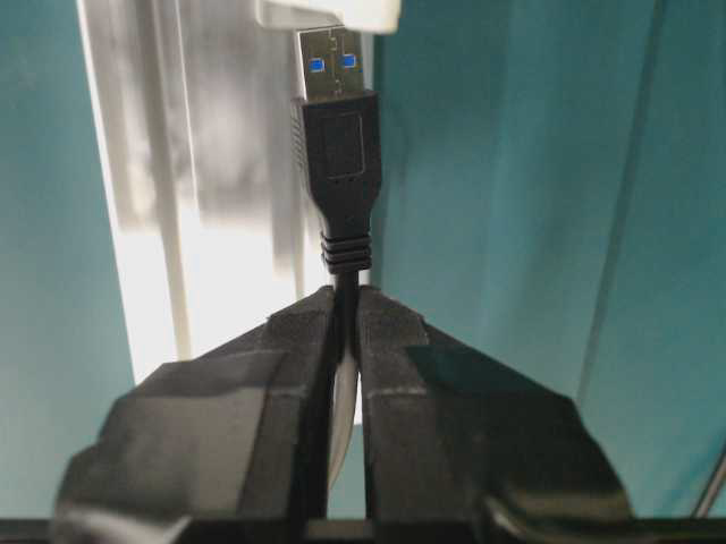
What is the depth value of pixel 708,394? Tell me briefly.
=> I'd say 0.269 m.
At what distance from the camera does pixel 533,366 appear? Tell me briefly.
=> Somewhere near 0.244 m.
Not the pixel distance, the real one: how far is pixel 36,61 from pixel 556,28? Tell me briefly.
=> I'd say 0.131 m.
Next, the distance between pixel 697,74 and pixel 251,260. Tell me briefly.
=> About 0.139 m apart.
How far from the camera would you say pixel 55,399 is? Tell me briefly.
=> 0.209 m or so.
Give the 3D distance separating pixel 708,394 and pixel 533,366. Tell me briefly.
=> roughly 0.075 m
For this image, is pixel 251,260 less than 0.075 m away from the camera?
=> No.
